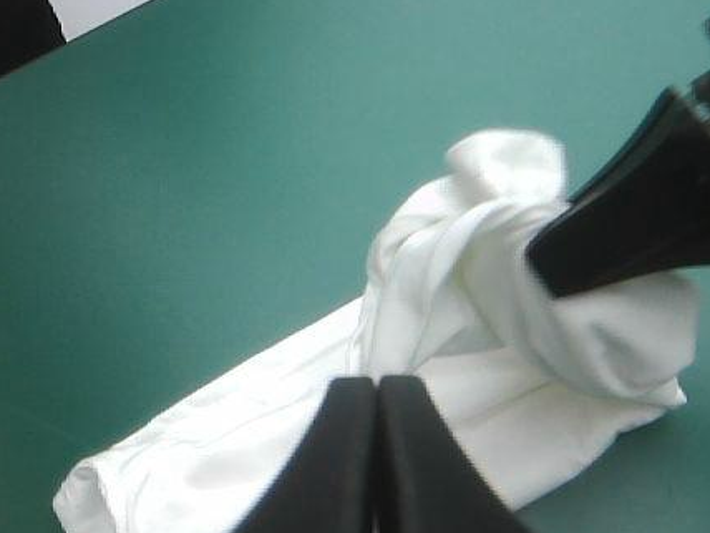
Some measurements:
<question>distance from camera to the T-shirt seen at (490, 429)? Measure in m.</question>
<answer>0.455</answer>
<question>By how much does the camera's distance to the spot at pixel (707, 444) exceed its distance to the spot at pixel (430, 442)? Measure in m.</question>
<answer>0.354</answer>
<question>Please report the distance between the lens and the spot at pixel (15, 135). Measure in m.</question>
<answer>0.569</answer>
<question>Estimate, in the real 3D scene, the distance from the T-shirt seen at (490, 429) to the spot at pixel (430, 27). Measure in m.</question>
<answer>0.289</answer>
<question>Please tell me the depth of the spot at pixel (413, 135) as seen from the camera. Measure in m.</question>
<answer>0.544</answer>
